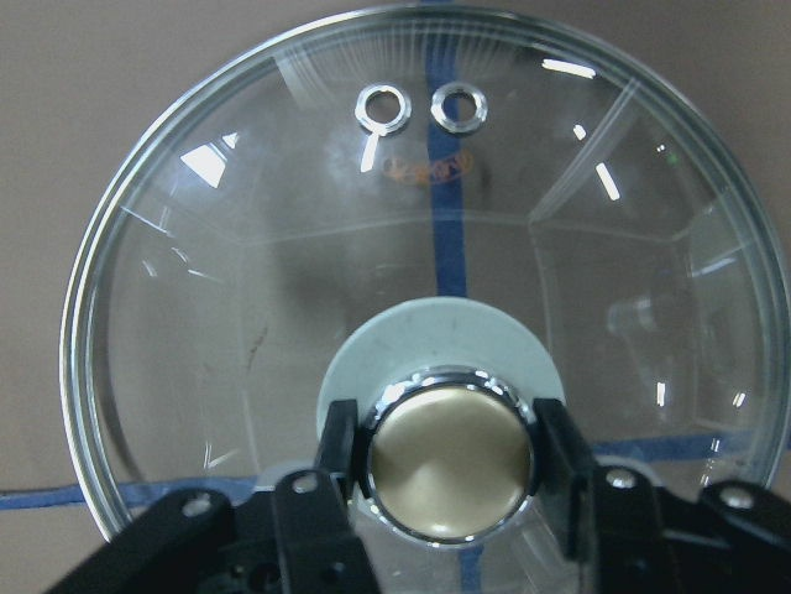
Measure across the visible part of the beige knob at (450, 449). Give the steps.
Actual size: about 3.5 cm
Edge pixels: (444, 538), (456, 386)
Apparent size = sqrt((456 - 444)^2 + (538 - 386)^2) = 152 px
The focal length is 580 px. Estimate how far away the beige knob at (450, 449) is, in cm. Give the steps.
Distance from the camera = focal length * actual size / apparent size = 580 * 3.5 / 152 = 13.4 cm
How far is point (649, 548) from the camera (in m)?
0.08
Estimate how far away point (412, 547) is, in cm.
22.0
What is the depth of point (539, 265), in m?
0.20
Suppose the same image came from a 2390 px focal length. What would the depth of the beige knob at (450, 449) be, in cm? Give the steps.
Distance from the camera = focal length * actual size / apparent size = 2390 * 3.5 / 152 = 55.0 cm
